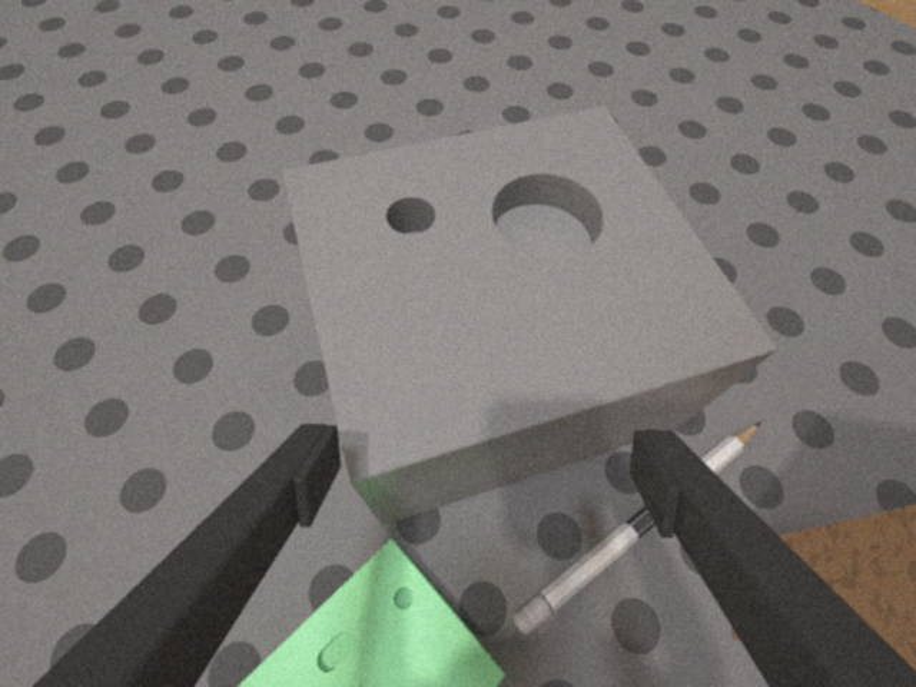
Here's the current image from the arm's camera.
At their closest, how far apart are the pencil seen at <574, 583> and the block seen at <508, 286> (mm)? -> ~15 millimeters
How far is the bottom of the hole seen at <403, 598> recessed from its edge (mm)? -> ~6 millimeters
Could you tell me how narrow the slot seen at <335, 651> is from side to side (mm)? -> ~7 millimeters
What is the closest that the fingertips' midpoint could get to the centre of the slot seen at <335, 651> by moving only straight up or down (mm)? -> ~63 millimeters
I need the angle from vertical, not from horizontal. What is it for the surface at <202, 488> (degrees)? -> ~90 degrees
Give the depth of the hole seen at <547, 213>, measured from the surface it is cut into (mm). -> ~16 millimeters
